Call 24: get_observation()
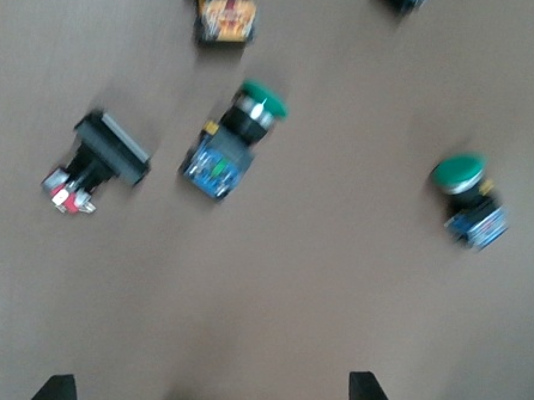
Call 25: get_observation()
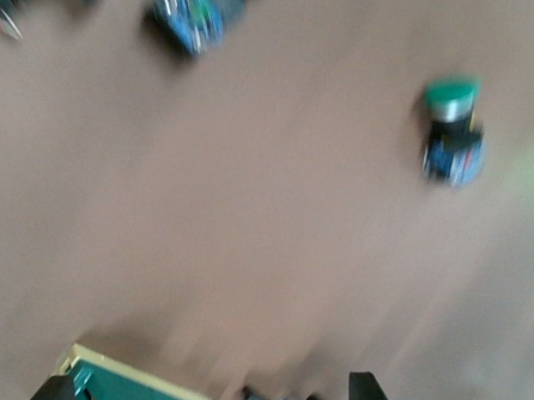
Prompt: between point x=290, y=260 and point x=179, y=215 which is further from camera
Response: Farther: point x=290, y=260

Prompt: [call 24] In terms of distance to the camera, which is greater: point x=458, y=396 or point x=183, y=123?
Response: I'd go with point x=458, y=396.

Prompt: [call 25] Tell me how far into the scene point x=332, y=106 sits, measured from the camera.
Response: Roughly 12.6 in.

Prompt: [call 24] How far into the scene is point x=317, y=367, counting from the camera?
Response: Close to 15.5 in.

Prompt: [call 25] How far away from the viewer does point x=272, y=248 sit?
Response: It's 13.0 in away.

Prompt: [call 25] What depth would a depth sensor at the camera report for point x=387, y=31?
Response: Close to 12.8 in.

